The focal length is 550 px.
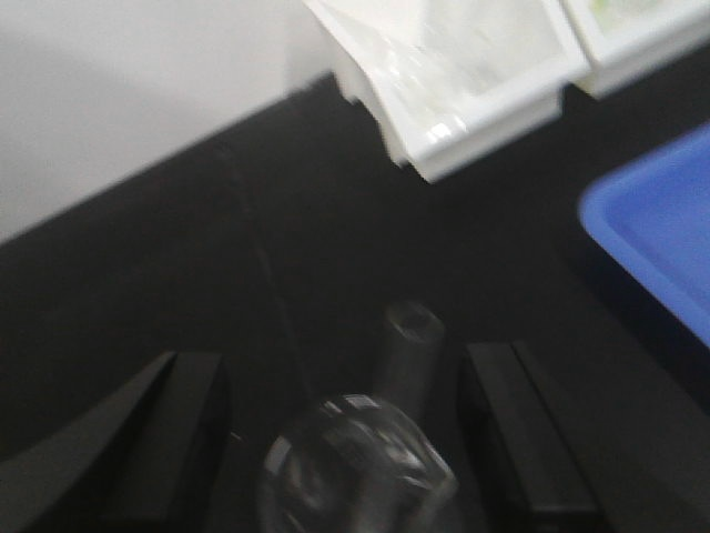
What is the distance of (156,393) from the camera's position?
9.7 cm

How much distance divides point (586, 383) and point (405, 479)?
0.486 feet

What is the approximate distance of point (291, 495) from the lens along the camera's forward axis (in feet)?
0.826

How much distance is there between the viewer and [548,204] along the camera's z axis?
425 mm

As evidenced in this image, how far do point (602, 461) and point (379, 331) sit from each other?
12.89 inches

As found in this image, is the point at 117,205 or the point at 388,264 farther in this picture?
the point at 117,205

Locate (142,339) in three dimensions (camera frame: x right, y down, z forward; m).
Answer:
(-0.180, 0.083, 0.487)

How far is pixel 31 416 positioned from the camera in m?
0.474

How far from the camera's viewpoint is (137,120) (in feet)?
2.067

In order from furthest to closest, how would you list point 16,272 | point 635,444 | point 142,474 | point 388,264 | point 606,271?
point 16,272 > point 388,264 > point 606,271 > point 635,444 > point 142,474

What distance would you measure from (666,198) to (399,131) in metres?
0.191

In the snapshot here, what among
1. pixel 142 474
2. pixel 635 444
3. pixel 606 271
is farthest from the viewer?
pixel 606 271

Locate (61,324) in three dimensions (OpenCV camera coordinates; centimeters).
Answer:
(-27.8, 7.8, 54.0)

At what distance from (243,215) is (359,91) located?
0.581ft

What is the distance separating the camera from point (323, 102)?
63.5 cm

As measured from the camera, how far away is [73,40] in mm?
558

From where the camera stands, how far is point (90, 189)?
662 millimetres

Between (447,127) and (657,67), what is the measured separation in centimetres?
20.5

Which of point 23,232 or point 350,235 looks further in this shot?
point 23,232

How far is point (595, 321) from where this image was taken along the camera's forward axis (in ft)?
1.158

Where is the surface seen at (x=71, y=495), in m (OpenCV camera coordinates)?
(-0.033, 0.030, 0.067)

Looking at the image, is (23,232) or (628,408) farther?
(23,232)

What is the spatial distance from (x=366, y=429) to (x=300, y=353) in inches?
6.41
